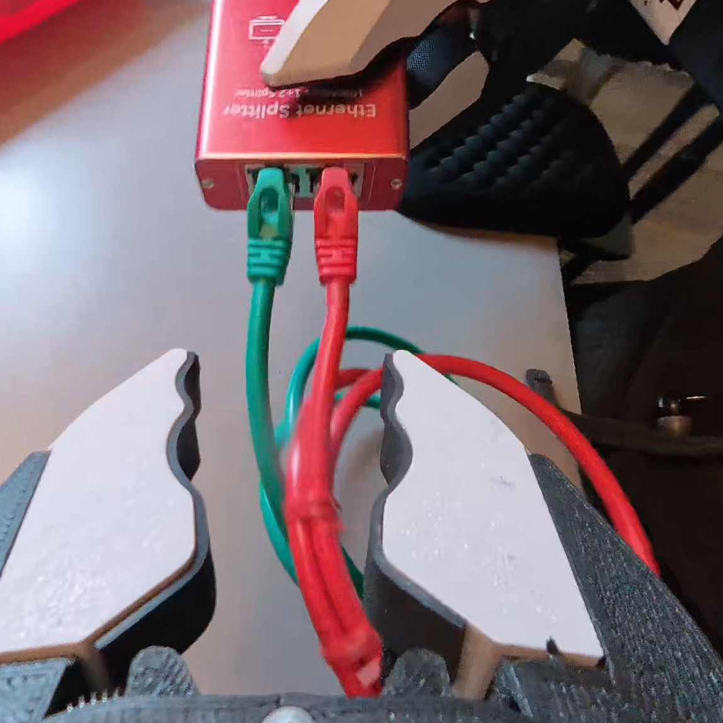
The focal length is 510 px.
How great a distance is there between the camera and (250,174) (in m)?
0.138

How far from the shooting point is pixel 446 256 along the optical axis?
1.021 feet

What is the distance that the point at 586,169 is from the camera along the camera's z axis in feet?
1.169

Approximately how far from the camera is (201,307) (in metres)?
0.245

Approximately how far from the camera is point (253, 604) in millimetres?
189

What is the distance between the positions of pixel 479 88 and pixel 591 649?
19.3cm

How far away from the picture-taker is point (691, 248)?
1.624 metres

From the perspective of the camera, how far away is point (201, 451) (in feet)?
0.692

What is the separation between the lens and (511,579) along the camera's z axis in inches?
2.84

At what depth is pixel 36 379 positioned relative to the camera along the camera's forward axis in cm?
20.2

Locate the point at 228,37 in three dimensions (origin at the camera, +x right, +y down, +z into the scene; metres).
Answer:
(-0.040, -0.091, 0.147)

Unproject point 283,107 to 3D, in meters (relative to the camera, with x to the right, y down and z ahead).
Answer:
(-0.023, -0.068, 0.140)

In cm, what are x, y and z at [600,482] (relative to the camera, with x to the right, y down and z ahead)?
(8.3, 4.5, 19.5)
